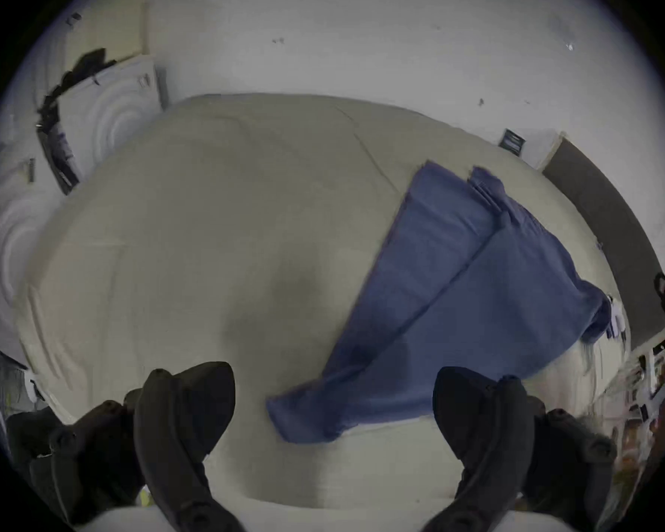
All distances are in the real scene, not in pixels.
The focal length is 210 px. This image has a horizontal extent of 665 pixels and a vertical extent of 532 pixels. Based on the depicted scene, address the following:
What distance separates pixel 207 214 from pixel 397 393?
28.5 cm

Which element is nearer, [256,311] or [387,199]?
[256,311]

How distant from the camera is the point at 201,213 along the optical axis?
0.232 metres

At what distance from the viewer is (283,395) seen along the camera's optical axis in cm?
14.3

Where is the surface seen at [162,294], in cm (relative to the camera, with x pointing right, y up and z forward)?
(-17.5, -2.7, 17.2)

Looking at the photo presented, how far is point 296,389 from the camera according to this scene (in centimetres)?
14.8

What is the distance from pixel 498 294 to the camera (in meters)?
0.211

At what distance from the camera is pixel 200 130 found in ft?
1.248

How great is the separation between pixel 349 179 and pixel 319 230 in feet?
0.371

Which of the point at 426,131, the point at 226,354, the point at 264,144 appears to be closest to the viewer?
the point at 226,354

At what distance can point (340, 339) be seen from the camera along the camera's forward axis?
0.570 feet

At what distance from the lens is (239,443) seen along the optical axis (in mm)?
116

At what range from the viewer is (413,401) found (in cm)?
14.9

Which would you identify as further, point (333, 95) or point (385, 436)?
point (333, 95)

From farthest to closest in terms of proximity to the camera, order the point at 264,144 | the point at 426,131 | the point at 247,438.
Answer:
the point at 426,131 > the point at 264,144 > the point at 247,438

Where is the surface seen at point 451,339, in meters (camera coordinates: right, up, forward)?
(0.119, -0.073, 0.181)

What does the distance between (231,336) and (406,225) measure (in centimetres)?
22.9

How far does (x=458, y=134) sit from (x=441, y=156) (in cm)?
42.3

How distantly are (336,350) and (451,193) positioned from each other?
0.300 meters

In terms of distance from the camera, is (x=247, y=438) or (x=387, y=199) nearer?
(x=247, y=438)

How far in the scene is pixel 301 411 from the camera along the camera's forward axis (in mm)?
138

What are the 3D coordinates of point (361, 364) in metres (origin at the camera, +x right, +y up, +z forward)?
(0.024, -0.083, 0.165)

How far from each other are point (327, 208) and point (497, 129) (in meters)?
1.213
